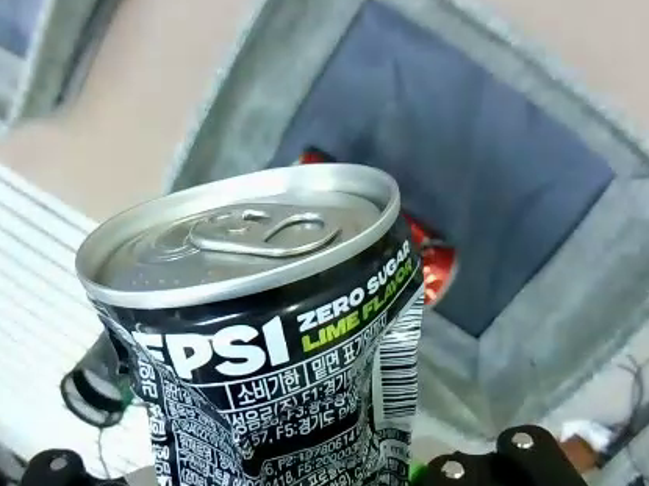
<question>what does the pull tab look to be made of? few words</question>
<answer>shiny metal, likely aluminum</answer>
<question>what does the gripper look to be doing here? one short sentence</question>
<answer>It seems to be holding up a crushed drink can above some open bins, probably to sort it.</answer>
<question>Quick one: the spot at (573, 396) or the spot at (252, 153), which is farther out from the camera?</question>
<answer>My answer is the spot at (252, 153).</answer>
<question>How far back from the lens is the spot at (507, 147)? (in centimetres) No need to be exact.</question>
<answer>I'd say 36 centimetres.</answer>
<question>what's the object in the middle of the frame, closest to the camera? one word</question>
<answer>can</answer>
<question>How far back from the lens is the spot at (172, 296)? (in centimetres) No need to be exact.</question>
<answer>9 centimetres, roughly.</answer>
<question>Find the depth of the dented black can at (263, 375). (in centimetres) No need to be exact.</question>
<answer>I'd say 10 centimetres.</answer>
